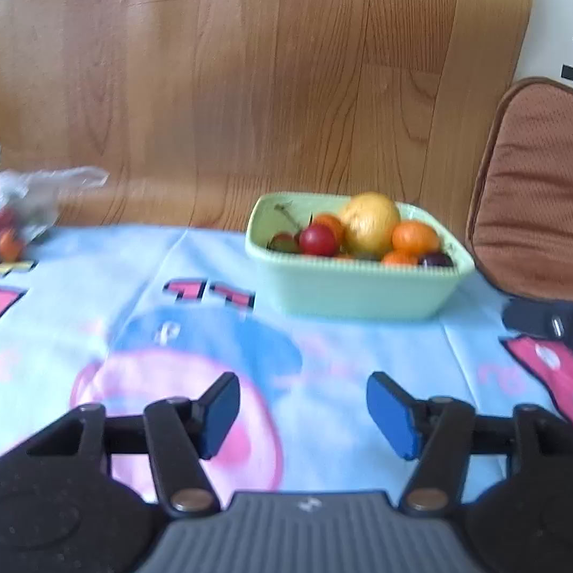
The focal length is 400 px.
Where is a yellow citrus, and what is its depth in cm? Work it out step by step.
Position in the image: (369, 221)
Edges: (344, 231), (400, 219)
Span in pixels = sqrt((400 - 344)^2 + (231 - 219)^2) = 57 px
Actual span ≈ 5.4 cm
Depth = focal length * actual span / span in pixels = 400 * 5.4 / 57 = 37.9 cm
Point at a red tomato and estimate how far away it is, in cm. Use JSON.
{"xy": [317, 239], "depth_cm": 32.0}
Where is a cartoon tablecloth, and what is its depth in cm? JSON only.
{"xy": [96, 327], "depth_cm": 25.8}
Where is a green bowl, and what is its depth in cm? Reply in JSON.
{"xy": [356, 289], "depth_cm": 26.8}
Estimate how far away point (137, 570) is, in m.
0.042
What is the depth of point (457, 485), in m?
0.060
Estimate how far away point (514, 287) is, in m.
0.357
